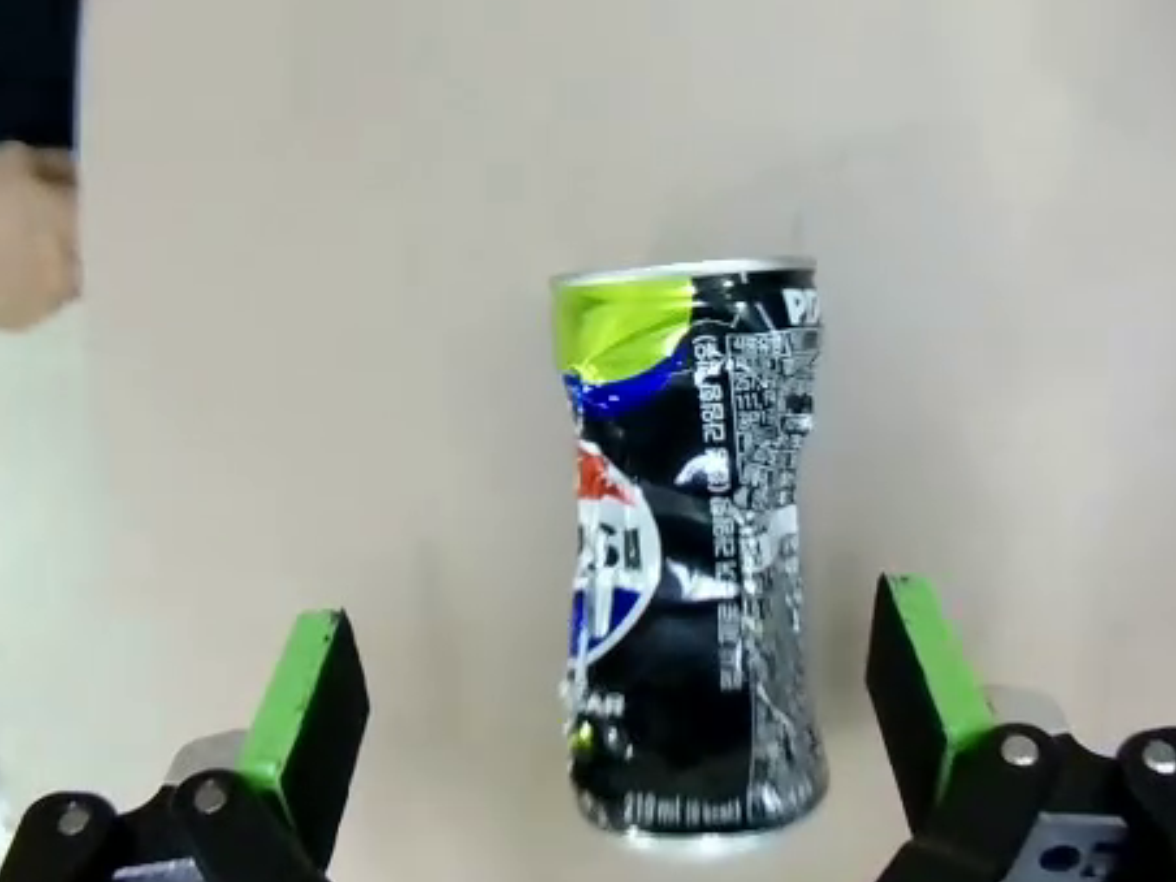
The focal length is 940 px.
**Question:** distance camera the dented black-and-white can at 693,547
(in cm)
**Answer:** Roughly 14.9 centimeters from the viewpoint.

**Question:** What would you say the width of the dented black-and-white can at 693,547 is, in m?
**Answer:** About 0.039 meters across.

